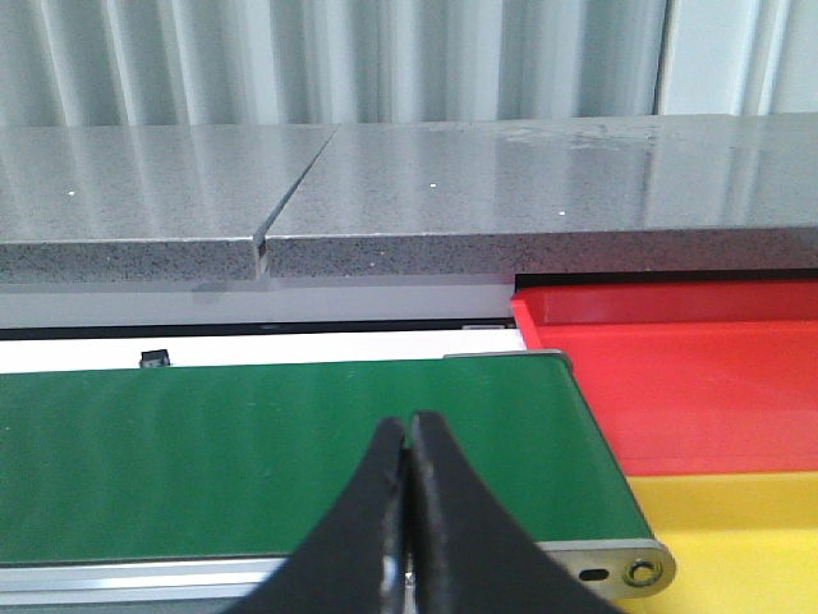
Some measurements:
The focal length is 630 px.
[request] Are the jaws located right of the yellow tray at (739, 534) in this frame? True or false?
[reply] false
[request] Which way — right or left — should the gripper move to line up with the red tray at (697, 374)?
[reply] right
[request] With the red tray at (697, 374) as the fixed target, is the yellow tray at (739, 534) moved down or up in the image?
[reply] up
